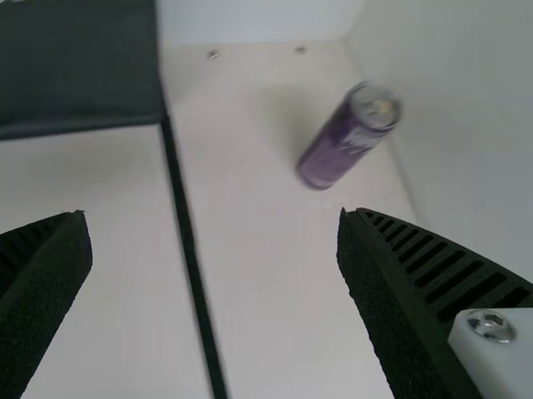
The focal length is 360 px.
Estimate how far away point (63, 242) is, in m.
0.098
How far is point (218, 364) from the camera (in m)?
0.371
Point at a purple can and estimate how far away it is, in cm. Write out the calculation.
Location: (338, 149)
Endpoints: (329, 119), (365, 154)
Apparent size = √((365 − 329)² + (154 − 119)²) = 50 px
Actual size ≈ 5.2 cm
Depth = focal length × actual size ÷ apparent size = 360 × 5.2 ÷ 50 = 37.4 cm
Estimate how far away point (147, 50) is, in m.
0.354
